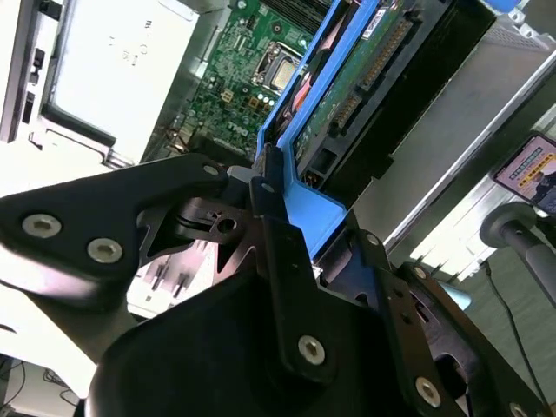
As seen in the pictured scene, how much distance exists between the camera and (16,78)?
0.798ft

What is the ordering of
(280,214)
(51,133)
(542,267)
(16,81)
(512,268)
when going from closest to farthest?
1. (280,214)
2. (16,81)
3. (51,133)
4. (542,267)
5. (512,268)

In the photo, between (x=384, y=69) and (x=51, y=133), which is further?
(x=51, y=133)

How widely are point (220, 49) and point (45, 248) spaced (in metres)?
0.365

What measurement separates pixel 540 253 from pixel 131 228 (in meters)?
0.552

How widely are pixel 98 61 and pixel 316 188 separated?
0.691 ft

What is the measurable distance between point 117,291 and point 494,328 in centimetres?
237.0

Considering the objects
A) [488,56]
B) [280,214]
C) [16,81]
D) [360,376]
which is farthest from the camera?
[488,56]

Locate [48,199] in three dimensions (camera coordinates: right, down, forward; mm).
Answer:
(-48, -1, 71)

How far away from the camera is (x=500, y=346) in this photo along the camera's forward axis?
2.025m

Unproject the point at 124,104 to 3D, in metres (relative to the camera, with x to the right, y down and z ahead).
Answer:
(-0.119, -0.080, 0.267)

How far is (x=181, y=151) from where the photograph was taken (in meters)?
0.389

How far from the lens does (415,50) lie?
11.3 centimetres

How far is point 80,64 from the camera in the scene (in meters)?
0.251

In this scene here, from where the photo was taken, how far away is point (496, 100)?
28.6 centimetres

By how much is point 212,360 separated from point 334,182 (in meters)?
0.090

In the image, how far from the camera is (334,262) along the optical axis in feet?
0.419

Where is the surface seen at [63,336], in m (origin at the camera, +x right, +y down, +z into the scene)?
(-0.038, 0.023, 0.061)

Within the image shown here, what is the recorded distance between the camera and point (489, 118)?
277 millimetres

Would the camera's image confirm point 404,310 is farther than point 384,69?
No

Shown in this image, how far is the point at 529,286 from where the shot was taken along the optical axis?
5.830 feet
